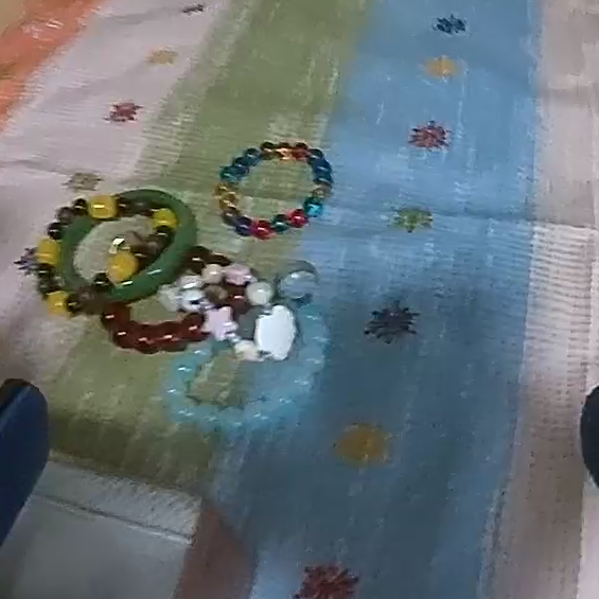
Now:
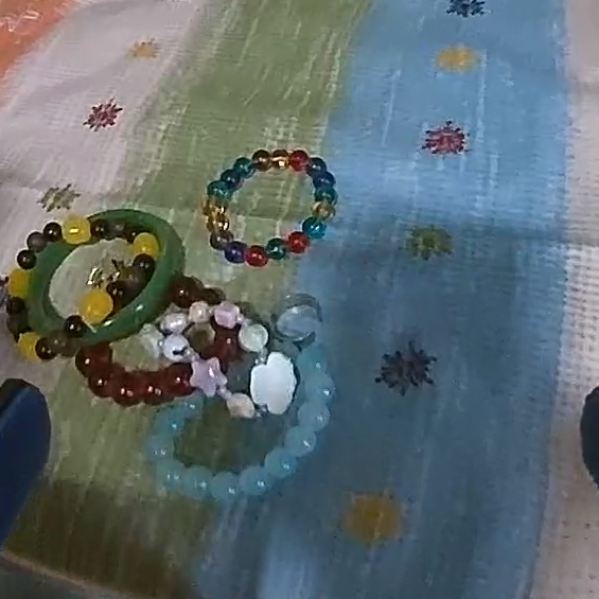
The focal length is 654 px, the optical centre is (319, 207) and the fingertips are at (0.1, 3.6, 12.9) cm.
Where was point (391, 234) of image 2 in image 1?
[381, 213]
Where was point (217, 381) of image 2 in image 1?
[228, 327]
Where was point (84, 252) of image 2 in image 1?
[107, 227]
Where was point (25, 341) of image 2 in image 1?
[55, 298]
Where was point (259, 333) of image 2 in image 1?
[264, 289]
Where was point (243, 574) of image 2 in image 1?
[246, 496]
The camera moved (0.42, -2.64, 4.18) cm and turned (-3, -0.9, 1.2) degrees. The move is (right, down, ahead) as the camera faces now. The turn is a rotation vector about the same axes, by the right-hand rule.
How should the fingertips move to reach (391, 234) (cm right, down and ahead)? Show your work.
Same point in image 1: (381, 213)
Lens distortion: small
With the camera's turn undone = (381, 213) rotated by (3, 0.9, -1.2) degrees = (391, 177)
Disparity in y = 177 - 234 = -57 px
Pixels from centre = 177 - 207 = -30 px
Depth = (focal length · move down - pixels from centre · move ahead) / disparity = (654 · (-2.64) - (-30) · 4.18) / (-57) = (-1726.56 - (-125.4)) / (-57) = -1601.16 / (-57) = 28.1 cm
Right of the camera = (x - centre x) · depth / focal length = (391 - 319) · 28.1 / 654 = 3.1 cm
Down from the camera = (y - centre y) · depth / focal length = (234 - 207) · 28.1 / 654 = 1.2 cm
Offset = (right, down, depth) - fingertips = (3.1, 1.2, 28.1) - (0.1, 3.6, 12.9) = (3.0, -2.4, 15.2) cm
Between the fingers? no
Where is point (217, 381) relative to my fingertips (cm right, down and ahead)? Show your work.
Same point in image 1: (228, 327)
Lens distortion: small
With the camera's turn undone = (228, 327) rotated by (3, 0.9, -1.2) degrees = (241, 293)
Disparity in y = 293 - 381 = -88 px
Pixels from centre = 293 - 207 = 86 px
Depth = (focal length · move down - pixels from centre · move ahead) / disparity = (654 · (-2.64) - 86 · 4.18) / (-88) = (-1726.56 - 359.48) / (-88) = -2086.04 / (-88) = 23.7 cm
Right of the camera ≈ -3.8 cm
Down from the camera ≈ 6.5 cm
Offset = (right, down, depth) - fingertips = (-3.8, 6.5, 23.7) - (0.1, 3.6, 12.9) = (-3.9, 2.9, 10.8) cm
Between the fingers? no
